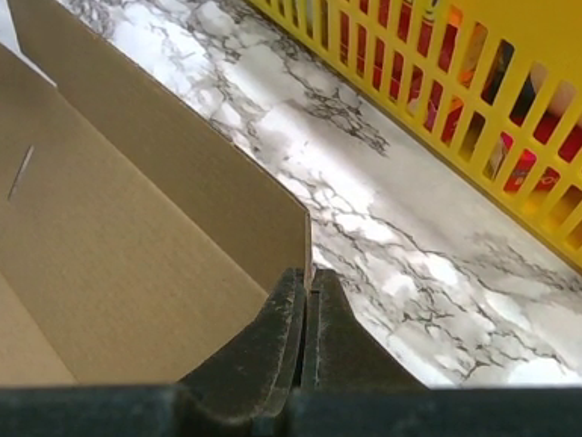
1. I'm wondering how far the spot at 339,230 is from the spot at 413,333. Report lengths in millimetres. Roughly is fine.
70mm.
2. For the spot at 160,224 and the spot at 489,40, whose distance to the camera is larger?
The spot at 489,40.
3. What's the straight distance from the spot at 257,61 over to the spot at 443,242 (millimetres)? Roughly is fine.
178mm.
4. Out of the spot at 195,46 and the spot at 443,242, which is closer in?
The spot at 443,242.
5. Can you tell how far the spot at 413,333 is from the camera (millimetres)? Roughly is fine.
295mm.
6. Does the spot at 257,61 lie farther from the camera than the spot at 339,230?
Yep.
7. Distance between the spot at 489,40 and the spot at 160,224 please
Report lengths in millimetres. Roughly is fine.
165mm.
